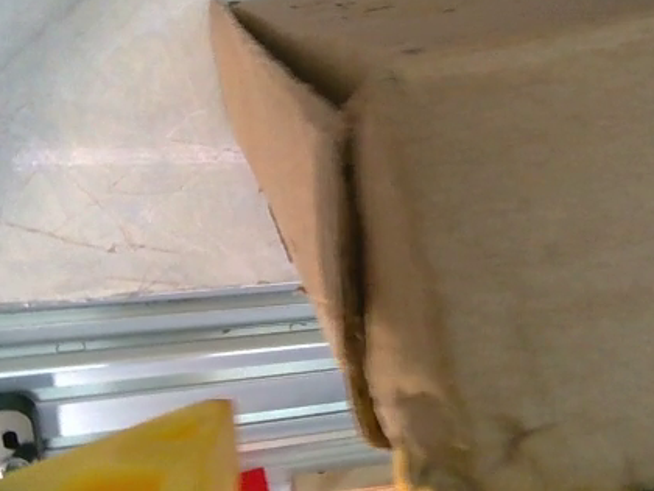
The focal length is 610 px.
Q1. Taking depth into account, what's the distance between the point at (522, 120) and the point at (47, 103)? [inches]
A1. The segment joining the point at (522, 120) and the point at (47, 103) has a length of 7.3 in.

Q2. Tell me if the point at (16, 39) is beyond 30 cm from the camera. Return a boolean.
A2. False

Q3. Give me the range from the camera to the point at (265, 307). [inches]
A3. The point at (265, 307) is at a depth of 10.9 in.

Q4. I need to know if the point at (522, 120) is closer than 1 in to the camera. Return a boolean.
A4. False

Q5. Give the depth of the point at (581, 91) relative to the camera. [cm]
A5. The distance between the lens and the point at (581, 91) is 6.9 cm.

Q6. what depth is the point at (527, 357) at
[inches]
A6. The distance between the lens and the point at (527, 357) is 2.6 in.

